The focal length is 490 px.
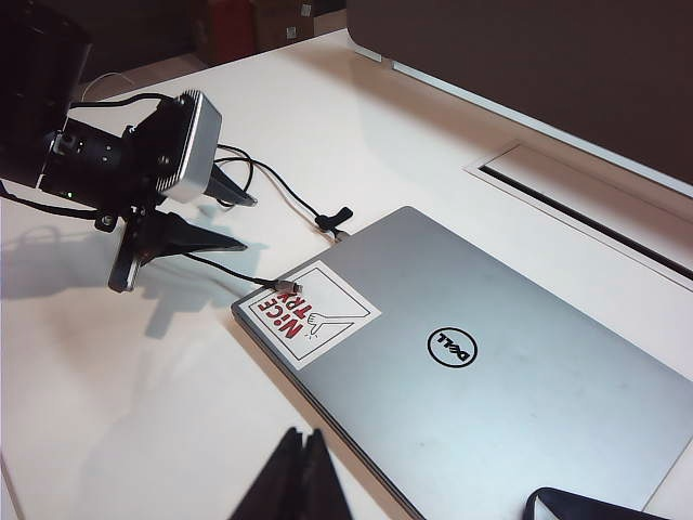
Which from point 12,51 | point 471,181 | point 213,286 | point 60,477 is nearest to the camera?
point 12,51

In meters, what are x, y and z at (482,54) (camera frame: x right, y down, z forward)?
(0.182, -0.286, 0.696)

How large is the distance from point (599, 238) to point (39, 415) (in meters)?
0.546

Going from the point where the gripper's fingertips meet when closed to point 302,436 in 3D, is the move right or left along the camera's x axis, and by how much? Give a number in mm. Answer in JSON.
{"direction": "left", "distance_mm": 28}

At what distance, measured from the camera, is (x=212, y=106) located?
1.087 feet

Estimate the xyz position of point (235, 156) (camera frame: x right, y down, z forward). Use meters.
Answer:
(-0.156, -0.135, 0.656)

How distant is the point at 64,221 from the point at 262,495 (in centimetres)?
56.8

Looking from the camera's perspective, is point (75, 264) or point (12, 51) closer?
point (12, 51)

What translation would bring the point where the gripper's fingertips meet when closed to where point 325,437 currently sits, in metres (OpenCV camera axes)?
(-0.011, 0.095, 0.270)

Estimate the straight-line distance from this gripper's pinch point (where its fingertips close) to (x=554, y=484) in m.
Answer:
0.289

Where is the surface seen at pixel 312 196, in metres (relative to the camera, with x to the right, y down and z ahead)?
(-0.049, -0.074, 0.591)

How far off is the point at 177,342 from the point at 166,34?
2805 mm

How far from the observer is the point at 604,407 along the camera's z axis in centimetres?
36.3

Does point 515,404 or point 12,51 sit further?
point 515,404

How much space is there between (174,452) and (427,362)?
199mm

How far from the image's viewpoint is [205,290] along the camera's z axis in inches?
18.67

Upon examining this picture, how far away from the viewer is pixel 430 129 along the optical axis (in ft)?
2.328

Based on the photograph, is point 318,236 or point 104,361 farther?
point 318,236

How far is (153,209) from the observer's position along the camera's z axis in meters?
0.363

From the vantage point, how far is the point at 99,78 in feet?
8.428

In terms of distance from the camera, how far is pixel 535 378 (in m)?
0.381

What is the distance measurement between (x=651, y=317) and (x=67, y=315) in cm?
53.1

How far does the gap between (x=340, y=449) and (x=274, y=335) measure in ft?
0.350

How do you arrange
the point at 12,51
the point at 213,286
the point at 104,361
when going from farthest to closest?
the point at 213,286
the point at 104,361
the point at 12,51

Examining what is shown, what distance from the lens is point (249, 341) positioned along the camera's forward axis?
0.429m

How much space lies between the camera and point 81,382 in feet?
1.308

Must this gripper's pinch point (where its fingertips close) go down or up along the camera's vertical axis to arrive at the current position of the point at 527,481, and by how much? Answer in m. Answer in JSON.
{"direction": "down", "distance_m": 0.109}
